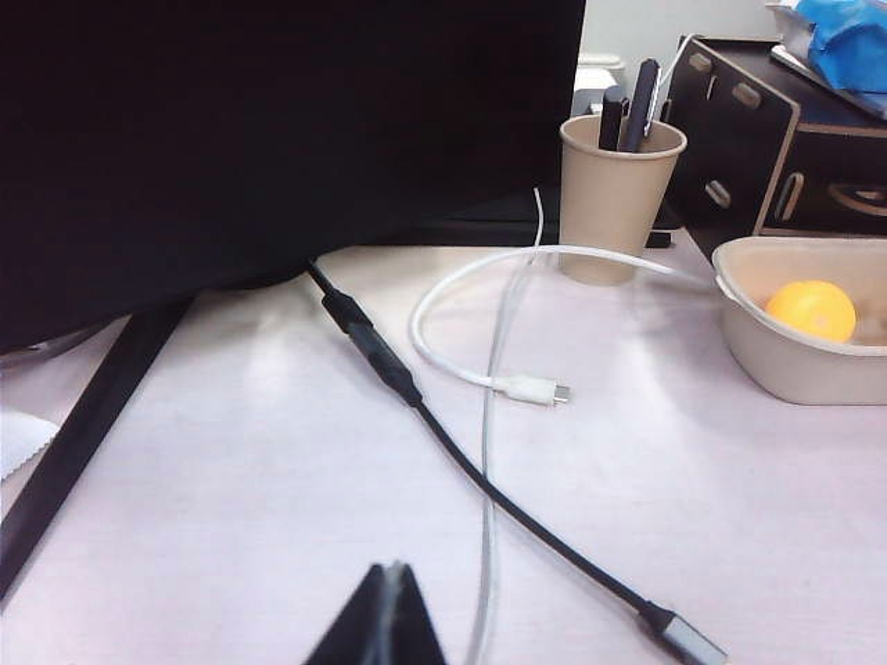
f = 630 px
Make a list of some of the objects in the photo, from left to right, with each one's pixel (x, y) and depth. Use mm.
1. white tissue: [22, 435]; 291 mm
2. black monitor: [151, 154]; 268 mm
3. white USB cable: [541, 391]; 317 mm
4. beige paper cup: [611, 200]; 378 mm
5. black pen: [614, 100]; 332 mm
6. black pen: [647, 76]; 396 mm
7. black cable: [678, 635]; 215 mm
8. beige plastic bowl: [790, 365]; 307 mm
9. orange ball: [822, 309]; 334 mm

